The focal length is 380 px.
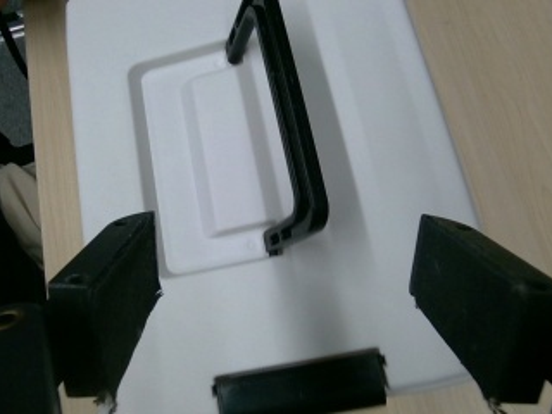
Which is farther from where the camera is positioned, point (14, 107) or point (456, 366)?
point (14, 107)

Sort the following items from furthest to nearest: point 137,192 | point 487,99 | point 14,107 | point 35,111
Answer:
point 14,107
point 35,111
point 487,99
point 137,192

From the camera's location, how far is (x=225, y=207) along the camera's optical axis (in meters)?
0.170

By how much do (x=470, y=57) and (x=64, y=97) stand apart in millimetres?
372

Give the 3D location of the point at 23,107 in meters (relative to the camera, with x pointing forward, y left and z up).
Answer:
(1.063, 0.758, 0.298)

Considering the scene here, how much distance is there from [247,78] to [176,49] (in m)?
0.041

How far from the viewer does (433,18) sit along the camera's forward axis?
34.1 centimetres

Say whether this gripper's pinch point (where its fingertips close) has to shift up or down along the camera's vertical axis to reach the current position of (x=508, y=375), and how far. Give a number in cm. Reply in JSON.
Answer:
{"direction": "down", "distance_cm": 2.5}

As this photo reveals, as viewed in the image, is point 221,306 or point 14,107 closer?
point 221,306

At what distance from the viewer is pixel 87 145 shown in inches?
7.09

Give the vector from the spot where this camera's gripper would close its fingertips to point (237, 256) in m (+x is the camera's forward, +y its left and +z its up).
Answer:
(0.056, 0.018, -0.016)

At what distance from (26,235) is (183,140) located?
33.2 centimetres

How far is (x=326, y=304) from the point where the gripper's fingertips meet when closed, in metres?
0.061

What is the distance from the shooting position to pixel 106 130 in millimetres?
181

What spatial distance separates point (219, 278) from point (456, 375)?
4.01 inches

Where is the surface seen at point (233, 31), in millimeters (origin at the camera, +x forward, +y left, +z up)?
(173, 20, 82)

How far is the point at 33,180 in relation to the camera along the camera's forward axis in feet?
1.357

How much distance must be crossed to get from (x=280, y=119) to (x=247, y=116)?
0.045 meters

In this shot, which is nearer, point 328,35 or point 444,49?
point 328,35

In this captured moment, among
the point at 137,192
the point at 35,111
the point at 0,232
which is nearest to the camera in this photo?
the point at 137,192

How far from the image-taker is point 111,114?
0.183 meters

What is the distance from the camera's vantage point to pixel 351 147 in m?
0.171

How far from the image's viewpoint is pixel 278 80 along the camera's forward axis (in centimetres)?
13.8

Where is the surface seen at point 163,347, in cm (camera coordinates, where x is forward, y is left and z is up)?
(15.8, 4.9, -6.1)

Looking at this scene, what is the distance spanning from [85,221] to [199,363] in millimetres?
85

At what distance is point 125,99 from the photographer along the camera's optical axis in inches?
7.24

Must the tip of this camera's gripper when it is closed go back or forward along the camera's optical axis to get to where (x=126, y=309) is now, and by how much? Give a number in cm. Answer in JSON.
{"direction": "back", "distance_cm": 3.5}
